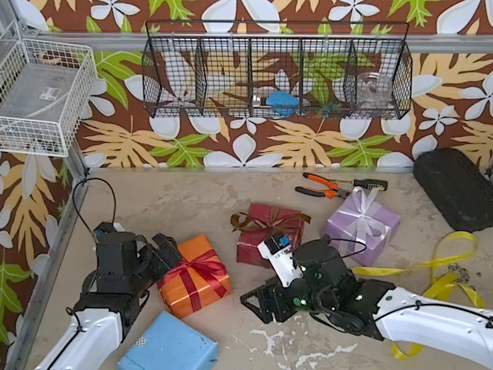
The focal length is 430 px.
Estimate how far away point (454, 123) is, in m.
1.149
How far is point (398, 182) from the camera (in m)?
1.210
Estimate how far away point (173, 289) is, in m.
0.912
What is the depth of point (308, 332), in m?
0.933
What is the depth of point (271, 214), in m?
1.033
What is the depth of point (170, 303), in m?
0.899
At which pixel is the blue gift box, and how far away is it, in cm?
(168, 360), 82.3 cm
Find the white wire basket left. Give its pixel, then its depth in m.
(30, 94), 0.870 m
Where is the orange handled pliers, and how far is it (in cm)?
(333, 191), 115.9 cm
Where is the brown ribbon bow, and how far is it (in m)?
(240, 220), 1.021 m
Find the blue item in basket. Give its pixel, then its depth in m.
(281, 102), 0.961 m
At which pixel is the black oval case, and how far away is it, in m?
(452, 182), 1.132 m
